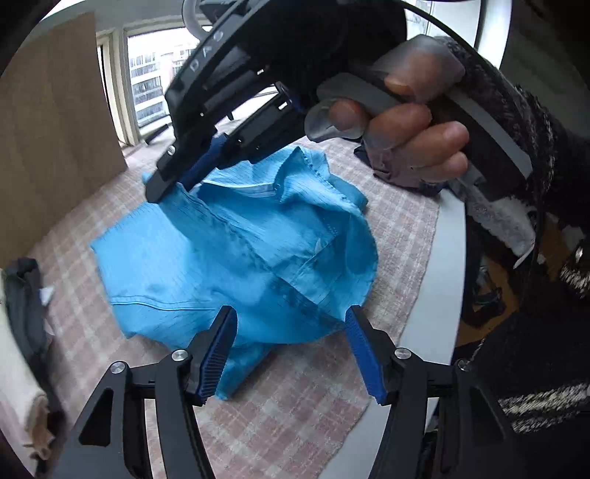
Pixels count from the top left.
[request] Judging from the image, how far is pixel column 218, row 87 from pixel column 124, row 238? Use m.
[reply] I'd say 0.201 meters.
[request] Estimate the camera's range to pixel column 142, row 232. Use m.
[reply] Its depth is about 0.204 meters.
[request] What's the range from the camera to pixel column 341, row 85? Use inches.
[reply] 3.2 inches from the camera.
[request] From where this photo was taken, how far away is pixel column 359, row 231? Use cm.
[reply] That's 22.5 centimeters.
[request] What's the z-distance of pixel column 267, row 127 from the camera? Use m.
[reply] 0.118 meters or so.
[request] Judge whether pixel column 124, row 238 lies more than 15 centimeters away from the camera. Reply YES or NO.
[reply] YES
